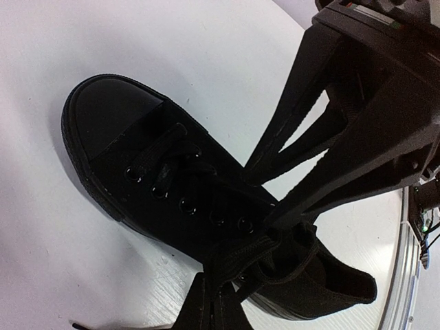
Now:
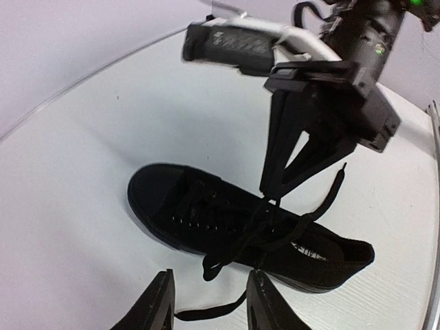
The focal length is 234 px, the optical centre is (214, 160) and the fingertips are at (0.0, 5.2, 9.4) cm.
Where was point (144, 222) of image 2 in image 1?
[76, 162]
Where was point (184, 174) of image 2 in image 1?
[162, 107]
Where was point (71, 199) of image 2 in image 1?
out of view
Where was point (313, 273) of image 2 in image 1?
[301, 301]
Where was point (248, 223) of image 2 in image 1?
[246, 217]
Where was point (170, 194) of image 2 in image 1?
[134, 130]
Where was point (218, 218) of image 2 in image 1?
[202, 194]
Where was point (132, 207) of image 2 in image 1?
[63, 131]
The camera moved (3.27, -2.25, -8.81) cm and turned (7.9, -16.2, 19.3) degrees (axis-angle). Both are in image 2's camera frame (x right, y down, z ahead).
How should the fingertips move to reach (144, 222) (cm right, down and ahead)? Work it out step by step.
Same point in image 1: (76, 162)
Lens distortion: too large to triangulate
Depth by eye ≈ 21.7 cm
Right of the camera ≈ -6.8 cm
Down from the camera ≈ 6.0 cm
From the fingertips = (right, down, depth) - fingertips = (-6.8, 6.0, 21.7) - (0.0, 5.2, 9.4) = (-6.8, 0.8, 12.3) cm
Between the fingers? no
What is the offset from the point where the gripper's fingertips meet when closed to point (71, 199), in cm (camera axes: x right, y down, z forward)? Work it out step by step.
Same point in image 1: out of view, so can't triangulate
Depth by eye ≈ 25.8 cm
Right of the camera ≈ -18.2 cm
Down from the camera ≈ 4.9 cm
From the fingertips = (right, down, depth) - fingertips = (-18.2, 4.9, 25.8) - (0.0, 5.2, 9.4) = (-18.2, -0.3, 16.4) cm
Between the fingers? no
